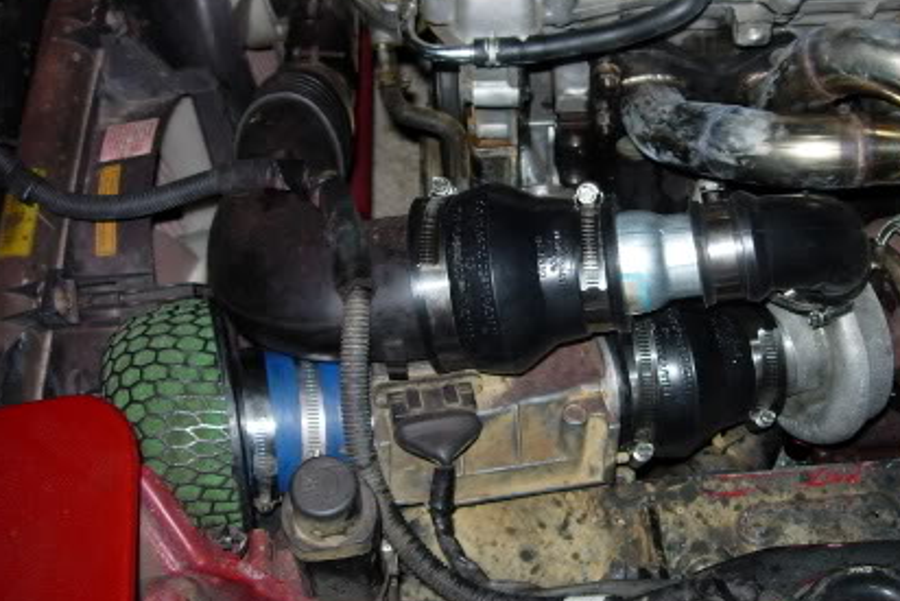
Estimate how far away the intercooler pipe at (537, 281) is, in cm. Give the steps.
Opposite edges: (206, 276), (864, 276)
Physical span ≈ 36.8 cm
Apparent span = 864 − 206 = 658 px
Focal length ≈ 1360 px
Depth = focal length × physical span / apparent span = 1360 × 36.8 / 658 = 76.1 cm
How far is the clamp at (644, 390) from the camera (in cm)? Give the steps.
Opposite edges: (642, 318), (642, 463)
Physical span ≈ 8.8 cm
Apparent span = 463 − 318 = 145 px
Depth = focal length × physical span / apparent span = 1360 × 8.8 / 145 = 82.5 cm
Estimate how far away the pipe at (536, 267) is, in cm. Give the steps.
Opposite edges: (209, 276), (867, 276)
Physical span ≈ 36.8 cm
Apparent span = 867 − 209 = 658 px
Depth = focal length × physical span / apparent span = 1360 × 36.8 / 658 = 76.1 cm
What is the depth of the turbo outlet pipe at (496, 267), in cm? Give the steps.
Opposite edges: (209, 275), (866, 275)
Physical span ≈ 36.7 cm
Apparent span = 866 − 209 = 657 px
Depth = focal length × physical span / apparent span = 1360 × 36.7 / 657 = 76.0 cm
